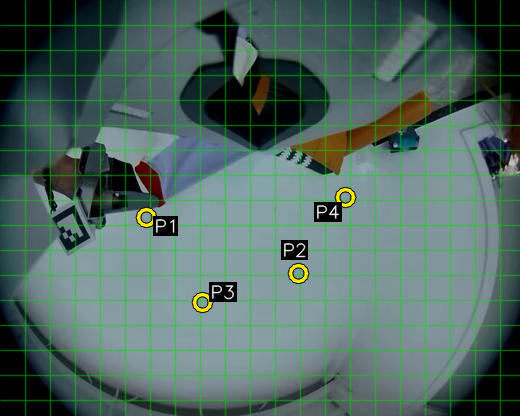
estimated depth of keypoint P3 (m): 0.422
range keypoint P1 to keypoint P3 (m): 0.426
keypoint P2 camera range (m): 0.578
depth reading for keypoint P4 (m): 0.754
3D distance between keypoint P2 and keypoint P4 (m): 0.602
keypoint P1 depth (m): 0.391
